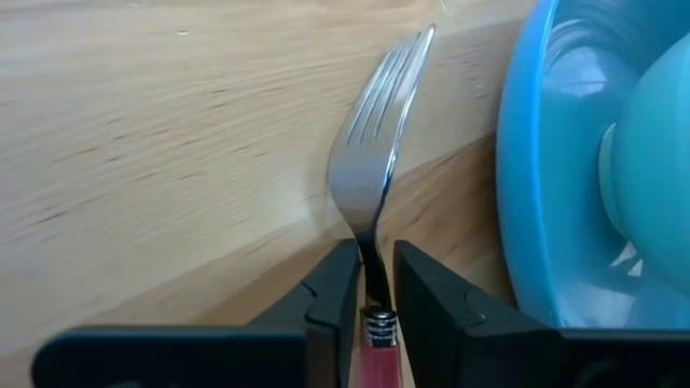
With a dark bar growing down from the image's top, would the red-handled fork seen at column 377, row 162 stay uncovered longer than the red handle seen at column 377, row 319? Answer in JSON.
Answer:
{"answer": "no"}
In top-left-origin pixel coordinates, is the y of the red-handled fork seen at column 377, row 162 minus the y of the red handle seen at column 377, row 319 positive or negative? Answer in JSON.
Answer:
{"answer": "negative"}
